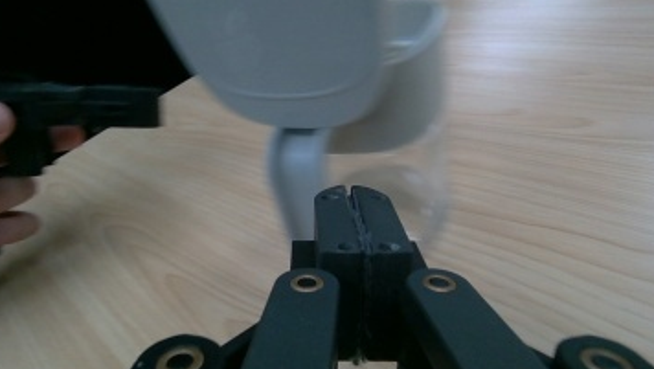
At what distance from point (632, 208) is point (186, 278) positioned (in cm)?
23.3

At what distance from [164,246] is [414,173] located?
0.165 meters

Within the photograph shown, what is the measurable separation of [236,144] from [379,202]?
247 mm

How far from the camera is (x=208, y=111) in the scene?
0.401 metres

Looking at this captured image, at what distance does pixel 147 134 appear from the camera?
0.393 metres

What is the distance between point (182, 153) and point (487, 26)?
1.027 ft

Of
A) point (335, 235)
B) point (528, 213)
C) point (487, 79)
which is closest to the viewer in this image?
point (335, 235)

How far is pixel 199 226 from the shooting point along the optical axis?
26.0 cm

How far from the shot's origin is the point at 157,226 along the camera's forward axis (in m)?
0.271

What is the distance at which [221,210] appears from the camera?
0.269 meters

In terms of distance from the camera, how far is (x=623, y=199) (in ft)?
0.649

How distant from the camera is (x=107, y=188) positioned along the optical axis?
1.077 feet

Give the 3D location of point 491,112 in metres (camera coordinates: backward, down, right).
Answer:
(-0.282, -0.050, 0.114)

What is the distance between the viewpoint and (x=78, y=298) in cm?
23.4

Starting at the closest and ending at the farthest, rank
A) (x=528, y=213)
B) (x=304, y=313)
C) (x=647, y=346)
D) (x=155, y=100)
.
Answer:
(x=304, y=313) → (x=647, y=346) → (x=528, y=213) → (x=155, y=100)

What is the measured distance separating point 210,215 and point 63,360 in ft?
0.373

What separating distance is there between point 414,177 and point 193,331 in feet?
0.500

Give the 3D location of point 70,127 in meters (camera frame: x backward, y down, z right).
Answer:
(-0.233, -0.034, -0.152)

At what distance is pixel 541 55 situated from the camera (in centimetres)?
32.7

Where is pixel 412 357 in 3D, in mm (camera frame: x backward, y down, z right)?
(-73, 32, 16)

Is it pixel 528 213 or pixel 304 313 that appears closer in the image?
pixel 304 313

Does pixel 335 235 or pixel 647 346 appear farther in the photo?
pixel 647 346
